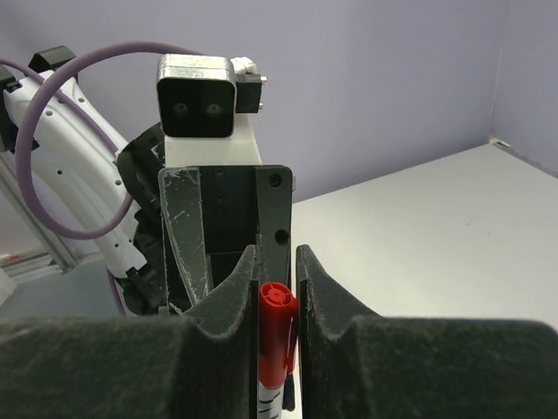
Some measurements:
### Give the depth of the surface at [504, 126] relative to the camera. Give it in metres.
0.802

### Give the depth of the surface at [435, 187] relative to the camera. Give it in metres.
0.724

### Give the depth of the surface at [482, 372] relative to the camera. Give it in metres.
0.031

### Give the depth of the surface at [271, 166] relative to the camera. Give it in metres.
0.201

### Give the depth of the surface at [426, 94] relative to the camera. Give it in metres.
0.759

